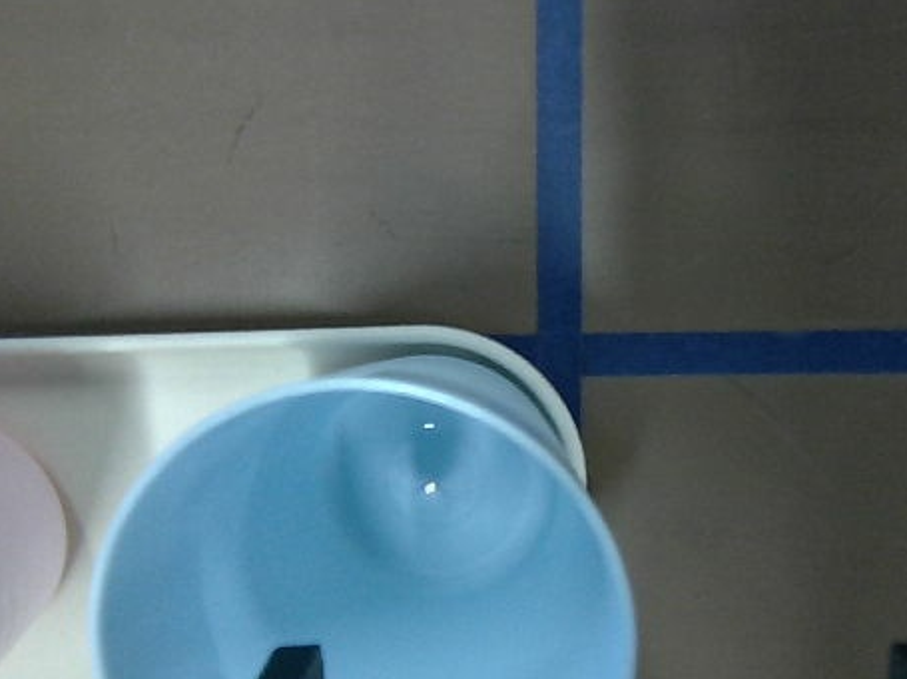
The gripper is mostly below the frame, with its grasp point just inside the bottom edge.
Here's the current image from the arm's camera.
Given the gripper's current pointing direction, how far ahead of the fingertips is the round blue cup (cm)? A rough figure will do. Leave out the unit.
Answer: 5
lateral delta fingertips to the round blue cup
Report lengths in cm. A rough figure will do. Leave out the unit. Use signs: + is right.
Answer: -5
